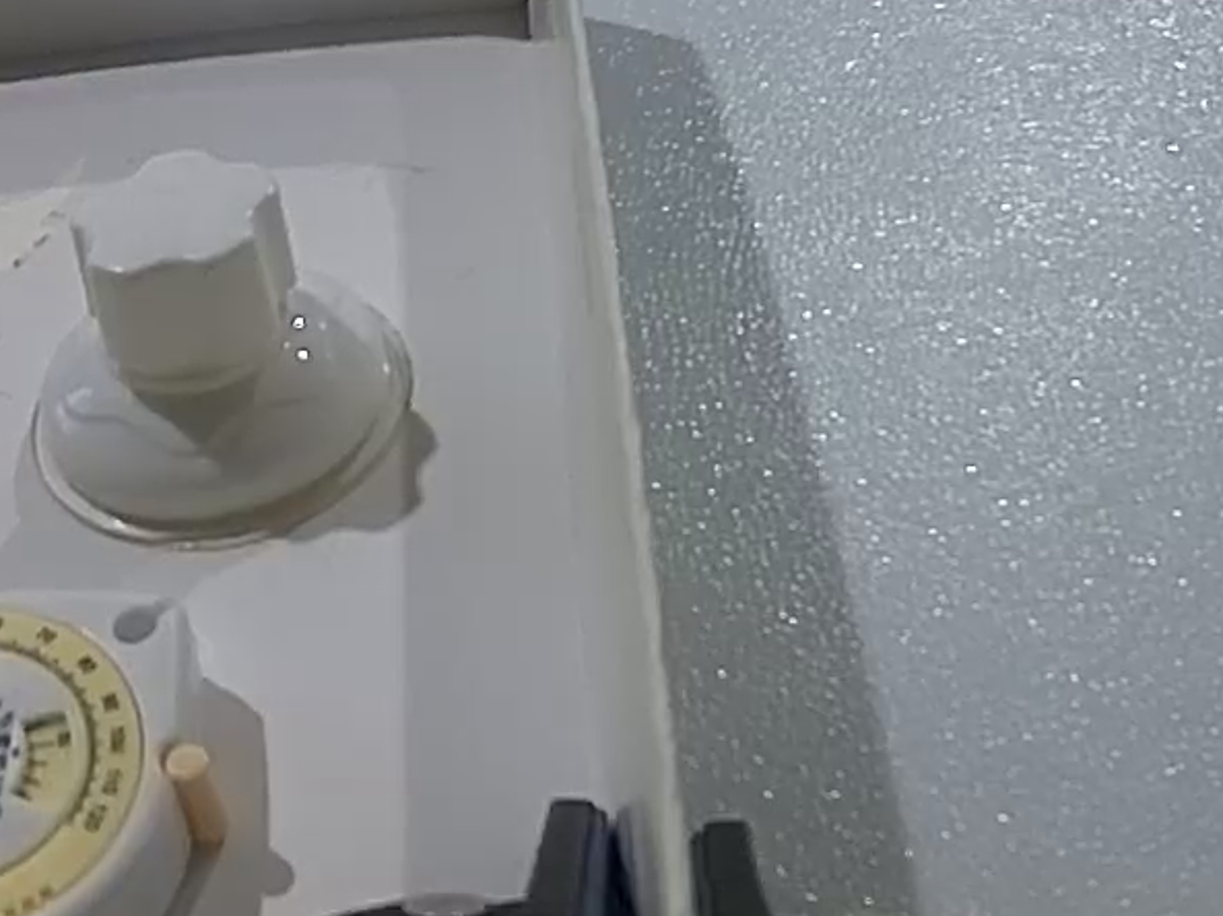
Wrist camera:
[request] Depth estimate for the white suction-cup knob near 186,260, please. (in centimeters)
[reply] I'd estimate 18.5 centimeters.
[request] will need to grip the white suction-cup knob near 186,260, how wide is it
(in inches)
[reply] That'd be about 1.1 inches.
